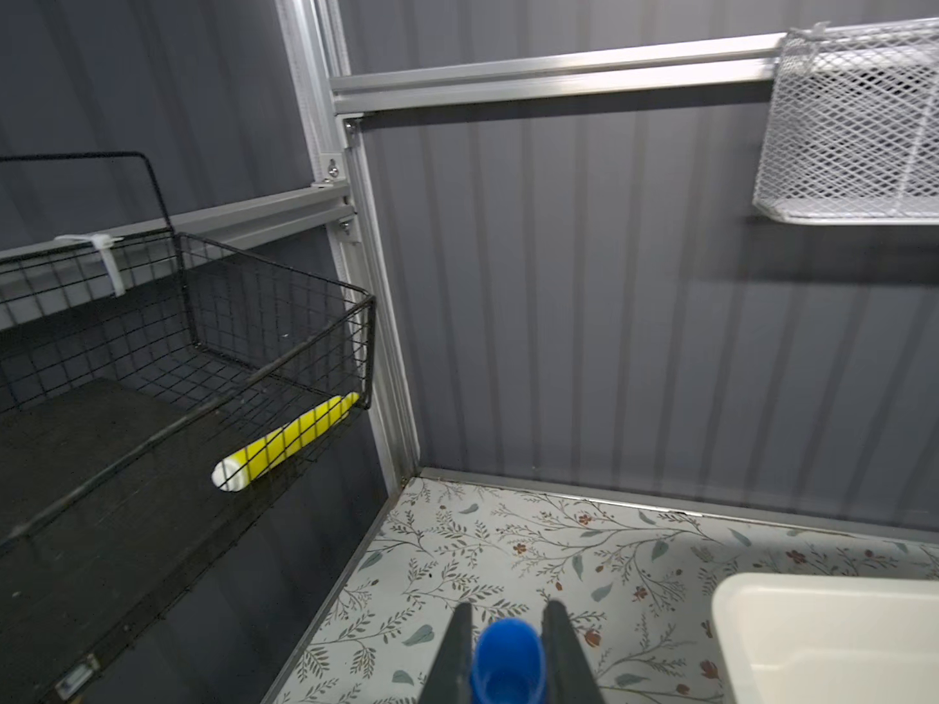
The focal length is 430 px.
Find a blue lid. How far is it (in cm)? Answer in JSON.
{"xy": [508, 660], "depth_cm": 7.5}
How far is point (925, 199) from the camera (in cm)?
28.6
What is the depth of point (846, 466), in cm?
52.0
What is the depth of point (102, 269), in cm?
25.9
